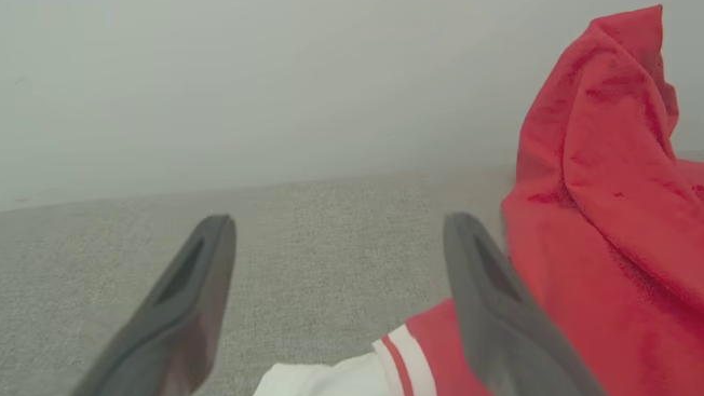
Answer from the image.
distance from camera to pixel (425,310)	27.2 cm.
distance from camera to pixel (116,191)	60.9 cm.
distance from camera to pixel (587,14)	55.8 cm.
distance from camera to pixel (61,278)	31.8 cm.
